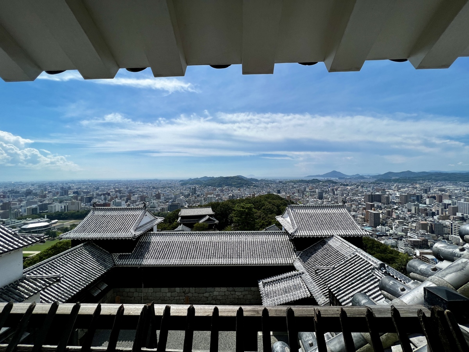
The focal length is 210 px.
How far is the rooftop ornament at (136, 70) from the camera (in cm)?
196.5
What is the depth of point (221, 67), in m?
1.972
